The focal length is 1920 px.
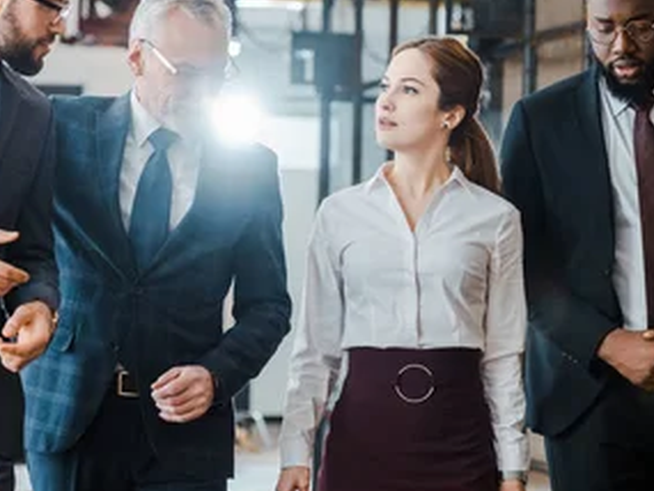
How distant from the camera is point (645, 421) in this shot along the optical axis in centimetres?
346

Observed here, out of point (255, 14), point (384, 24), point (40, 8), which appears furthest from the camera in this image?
point (255, 14)

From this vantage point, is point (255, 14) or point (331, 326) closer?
point (331, 326)

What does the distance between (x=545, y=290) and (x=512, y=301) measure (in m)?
0.12

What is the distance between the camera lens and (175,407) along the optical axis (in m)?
3.29

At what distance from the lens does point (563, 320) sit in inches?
137

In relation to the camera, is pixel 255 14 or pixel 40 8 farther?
pixel 255 14

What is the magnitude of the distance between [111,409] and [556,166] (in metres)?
0.94

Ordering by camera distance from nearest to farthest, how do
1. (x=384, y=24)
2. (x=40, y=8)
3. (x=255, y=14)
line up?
(x=40, y=8)
(x=384, y=24)
(x=255, y=14)

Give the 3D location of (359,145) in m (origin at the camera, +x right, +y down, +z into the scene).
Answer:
(0.16, -0.50, 9.56)

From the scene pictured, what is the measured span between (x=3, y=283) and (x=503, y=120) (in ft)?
14.3

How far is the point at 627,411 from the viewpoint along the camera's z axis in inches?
136

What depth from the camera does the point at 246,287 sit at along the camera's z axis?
11.7 feet

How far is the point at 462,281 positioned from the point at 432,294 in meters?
0.06

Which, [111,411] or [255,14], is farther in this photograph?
[255,14]

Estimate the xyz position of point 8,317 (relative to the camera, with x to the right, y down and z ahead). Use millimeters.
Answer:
(-534, 121, 3231)

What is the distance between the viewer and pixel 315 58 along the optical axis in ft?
32.7

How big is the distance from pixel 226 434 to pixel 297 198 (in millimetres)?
12874

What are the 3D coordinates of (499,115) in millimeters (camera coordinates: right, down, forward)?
(645, -486, 7154)

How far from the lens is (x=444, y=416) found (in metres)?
3.36

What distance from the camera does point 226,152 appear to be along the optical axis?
11.4 feet

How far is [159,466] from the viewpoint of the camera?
336 cm

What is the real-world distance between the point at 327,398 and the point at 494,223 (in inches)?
17.3
